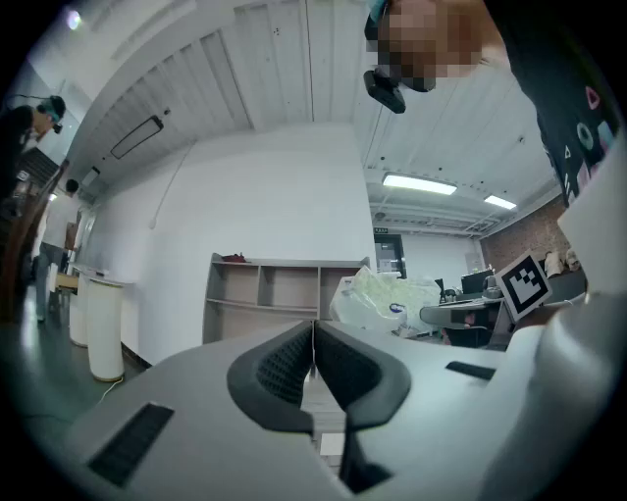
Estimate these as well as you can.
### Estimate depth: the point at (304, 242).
Approximately 96.8cm.

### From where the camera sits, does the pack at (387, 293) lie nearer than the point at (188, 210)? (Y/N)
Y.

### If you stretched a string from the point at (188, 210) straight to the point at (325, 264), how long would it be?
Approximately 136.6cm.

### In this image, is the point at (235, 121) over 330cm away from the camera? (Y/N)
N.

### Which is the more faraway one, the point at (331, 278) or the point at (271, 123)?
The point at (271, 123).

